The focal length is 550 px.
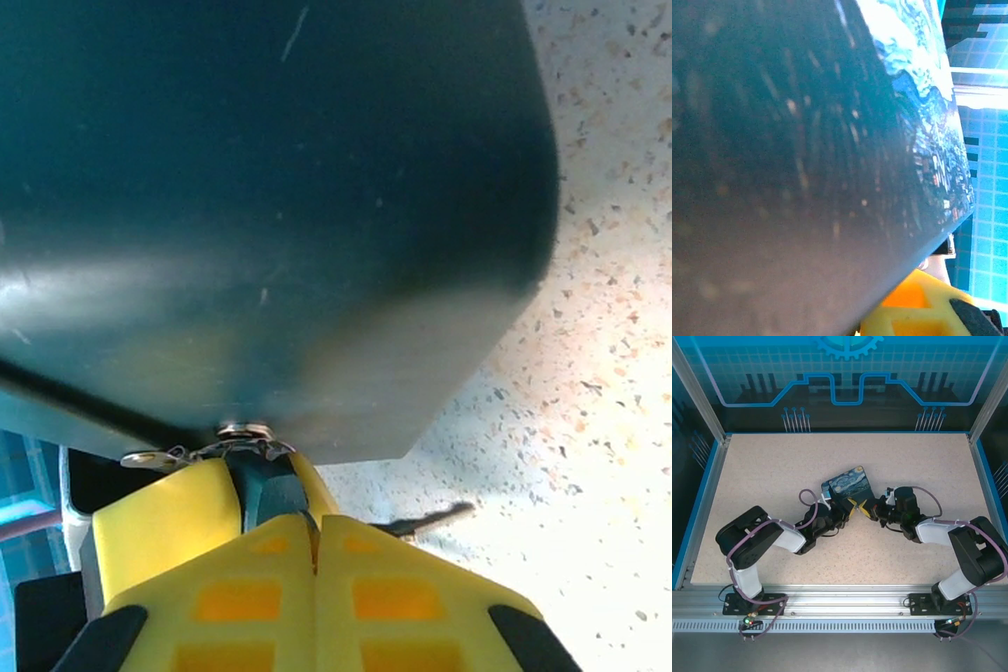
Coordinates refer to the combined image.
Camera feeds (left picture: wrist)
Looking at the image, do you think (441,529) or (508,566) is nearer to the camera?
(508,566)

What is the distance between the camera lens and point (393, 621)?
0.198 feet

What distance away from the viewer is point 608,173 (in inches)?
5.32

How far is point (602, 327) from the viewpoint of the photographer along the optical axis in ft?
0.481

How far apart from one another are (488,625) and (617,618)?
135 millimetres

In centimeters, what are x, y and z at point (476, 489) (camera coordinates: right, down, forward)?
(5.5, 6.0, 21.7)

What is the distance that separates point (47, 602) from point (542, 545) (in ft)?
0.514

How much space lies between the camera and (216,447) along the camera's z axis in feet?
0.373

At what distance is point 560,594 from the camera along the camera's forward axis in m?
0.185

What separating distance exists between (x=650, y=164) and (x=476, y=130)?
93 mm

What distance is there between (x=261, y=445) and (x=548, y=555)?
12.5cm

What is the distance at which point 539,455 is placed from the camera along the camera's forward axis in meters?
0.180

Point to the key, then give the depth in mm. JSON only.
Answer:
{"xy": [429, 520], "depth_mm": 255}

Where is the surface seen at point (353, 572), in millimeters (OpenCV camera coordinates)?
(2, 31, 71)

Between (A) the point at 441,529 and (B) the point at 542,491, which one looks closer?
(B) the point at 542,491

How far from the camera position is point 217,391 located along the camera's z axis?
83 millimetres

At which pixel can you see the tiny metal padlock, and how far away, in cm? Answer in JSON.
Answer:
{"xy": [227, 438], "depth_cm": 11.0}

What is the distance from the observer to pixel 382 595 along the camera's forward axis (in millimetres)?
68

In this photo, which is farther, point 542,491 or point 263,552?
point 542,491
